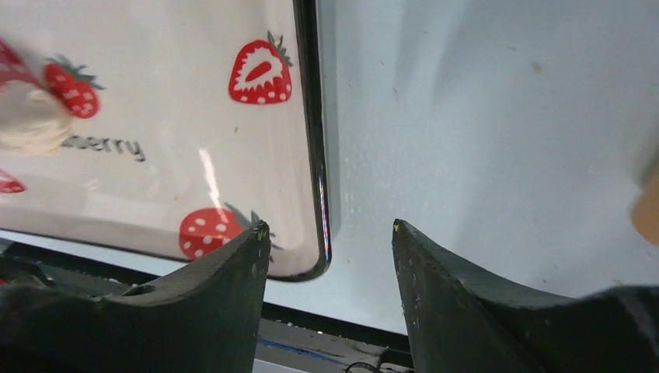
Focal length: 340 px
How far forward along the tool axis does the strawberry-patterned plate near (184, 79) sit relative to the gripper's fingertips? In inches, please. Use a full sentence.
Along the gripper's pointing direction, the strawberry-patterned plate near (184, 79) lies ahead of the fingertips by 2.7 inches.
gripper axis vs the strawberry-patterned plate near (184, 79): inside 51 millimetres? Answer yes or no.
no
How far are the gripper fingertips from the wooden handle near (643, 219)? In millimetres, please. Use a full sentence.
Measured from the fingertips, the wooden handle near (643, 219) is 138 millimetres away.
